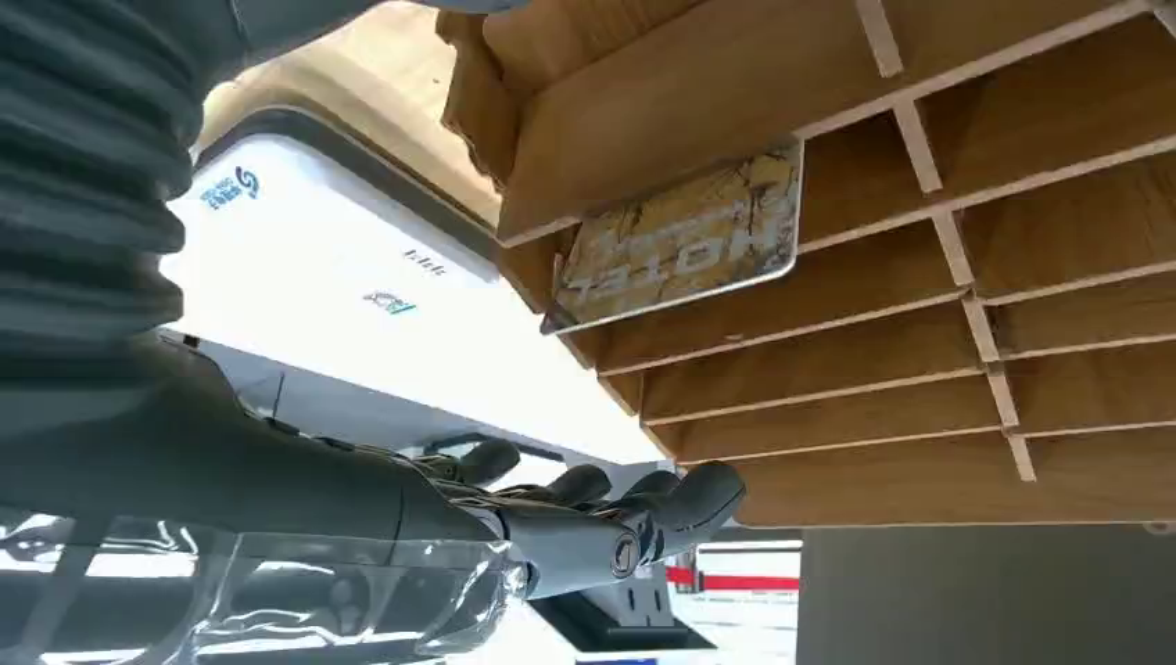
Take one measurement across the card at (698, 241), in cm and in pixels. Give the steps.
Physical span ~ 5.3 cm
Edges: (553, 297), (799, 203)
Span in pixels = sqrt((799 - 553)**2 + (297 - 203)**2) = 263 px
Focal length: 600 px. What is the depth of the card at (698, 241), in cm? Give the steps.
Distance = focal length * physical span / span in pixels = 600 * 5.3 / 263 = 12.1 cm
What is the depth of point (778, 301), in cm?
16.0
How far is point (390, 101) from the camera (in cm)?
22.6
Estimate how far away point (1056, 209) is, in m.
0.129
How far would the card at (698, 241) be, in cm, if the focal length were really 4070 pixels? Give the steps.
Distance = focal length * physical span / span in pixels = 4070 * 5.3 / 263 = 82.0 cm
